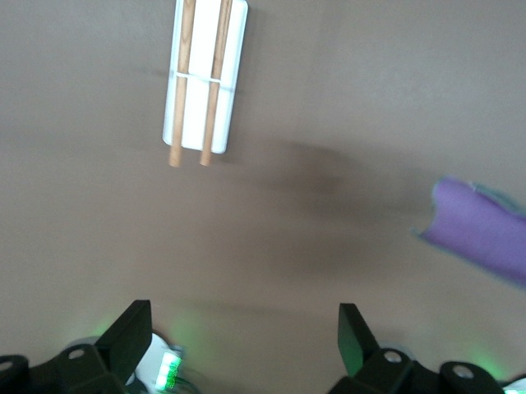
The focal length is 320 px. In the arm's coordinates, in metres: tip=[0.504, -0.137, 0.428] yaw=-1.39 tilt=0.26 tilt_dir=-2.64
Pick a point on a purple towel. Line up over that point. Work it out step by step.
Purple towel: pixel (479, 225)
Going straight down, the gripper lands at: (239, 156)
Error right in the picture ~ 0.251 m
Error up in the picture ~ -0.028 m
Picture right, in the arm's axes = (cos(yaw), sin(yaw)) = (cos(-1.39), sin(-1.39)) = (0.180, -0.984)
Picture up, in the arm's axes = (-sin(yaw), cos(yaw)) = (0.984, 0.180)
Move = error right * picture right + error up * picture up = 0.251 * (0.180, -0.984) + (-0.028) * (0.984, 0.180) = (0.018, -0.252) m
Goal = tip + move = (0.504, -0.137) + (0.018, -0.252) = (0.522, -0.389) m
Length of the move = sqrt(0.018**2 + (-0.252)**2) = 0.253 m
Lined up before the move (within 0.02 m)? 0.253 >= 0.02, so no
